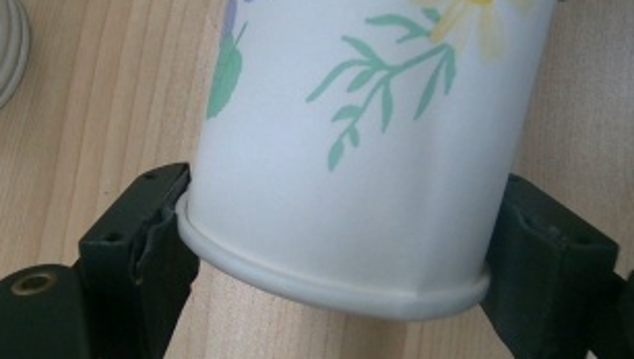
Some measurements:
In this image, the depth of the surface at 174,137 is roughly seventeen centimetres.
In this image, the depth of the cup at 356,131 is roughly six centimetres.
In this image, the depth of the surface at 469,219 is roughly seven centimetres.
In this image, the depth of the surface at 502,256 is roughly eight centimetres.
